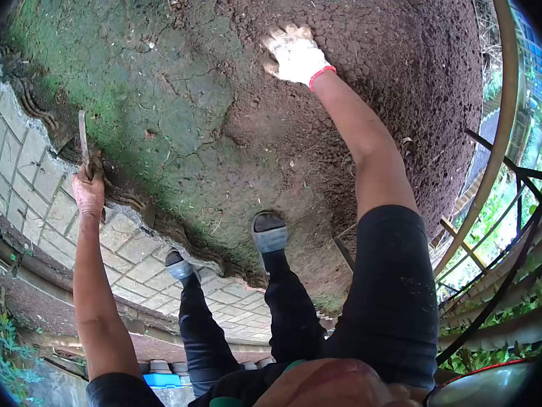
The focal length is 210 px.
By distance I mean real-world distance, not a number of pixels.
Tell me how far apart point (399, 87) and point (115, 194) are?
0.808 m

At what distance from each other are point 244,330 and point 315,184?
1526mm

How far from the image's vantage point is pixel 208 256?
1.950 ft

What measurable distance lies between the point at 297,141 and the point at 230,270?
47.4 cm

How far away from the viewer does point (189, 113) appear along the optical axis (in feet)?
1.223

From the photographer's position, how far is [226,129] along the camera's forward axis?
0.462 metres

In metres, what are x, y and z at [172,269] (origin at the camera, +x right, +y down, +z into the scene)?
(-0.383, 0.262, 0.719)

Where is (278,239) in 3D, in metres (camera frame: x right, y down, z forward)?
(0.024, 0.112, 0.640)

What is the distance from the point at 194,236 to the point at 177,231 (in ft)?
0.252

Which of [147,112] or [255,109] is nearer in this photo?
[147,112]

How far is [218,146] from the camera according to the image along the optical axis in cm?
45.3

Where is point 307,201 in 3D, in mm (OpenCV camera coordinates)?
(118, -7, 668)

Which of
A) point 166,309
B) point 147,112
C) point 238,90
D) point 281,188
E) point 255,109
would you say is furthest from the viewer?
point 166,309

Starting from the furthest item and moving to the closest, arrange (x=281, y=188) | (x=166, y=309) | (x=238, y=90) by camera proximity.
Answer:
(x=166, y=309), (x=281, y=188), (x=238, y=90)

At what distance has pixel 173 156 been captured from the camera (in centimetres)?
42.6

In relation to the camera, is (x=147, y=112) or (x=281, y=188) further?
(x=281, y=188)

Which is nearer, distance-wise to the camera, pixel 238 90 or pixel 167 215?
pixel 238 90

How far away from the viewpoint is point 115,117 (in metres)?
0.319

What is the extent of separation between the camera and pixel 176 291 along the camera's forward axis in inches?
34.75

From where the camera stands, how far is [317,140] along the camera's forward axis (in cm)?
54.4

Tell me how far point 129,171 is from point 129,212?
10.0 centimetres

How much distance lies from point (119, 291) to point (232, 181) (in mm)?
863

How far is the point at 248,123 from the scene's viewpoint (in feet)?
1.575
